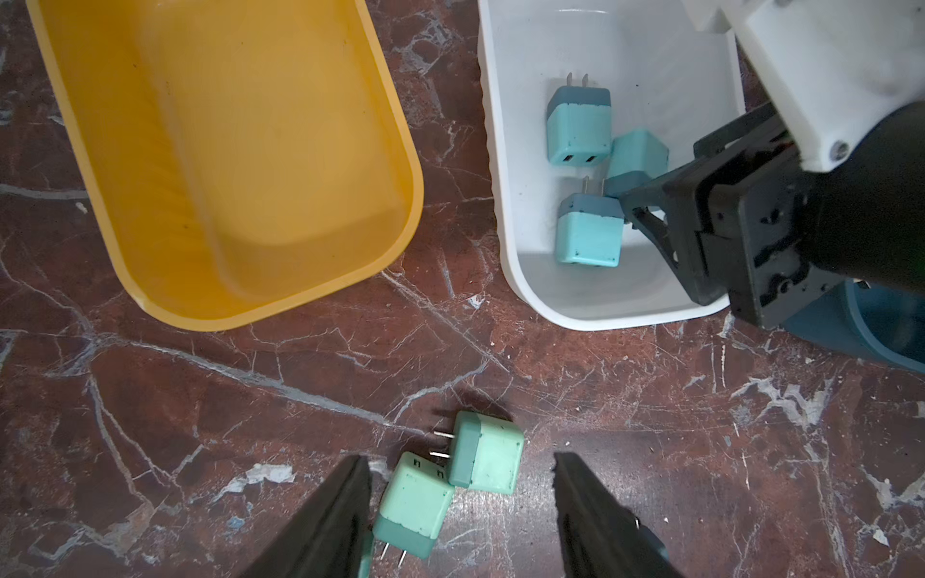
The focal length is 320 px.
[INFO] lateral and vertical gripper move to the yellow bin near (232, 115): 0.16 m left and 0.09 m up
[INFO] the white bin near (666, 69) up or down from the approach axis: up
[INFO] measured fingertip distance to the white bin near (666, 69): 0.30 m
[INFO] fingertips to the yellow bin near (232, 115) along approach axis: 0.20 m
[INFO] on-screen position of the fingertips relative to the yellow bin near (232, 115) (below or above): below
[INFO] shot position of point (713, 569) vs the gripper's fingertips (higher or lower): lower
